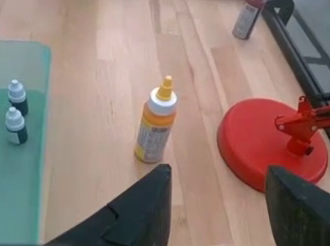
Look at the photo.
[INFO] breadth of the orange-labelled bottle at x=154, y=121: 3 centimetres
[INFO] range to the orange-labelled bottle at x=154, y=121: 34 centimetres
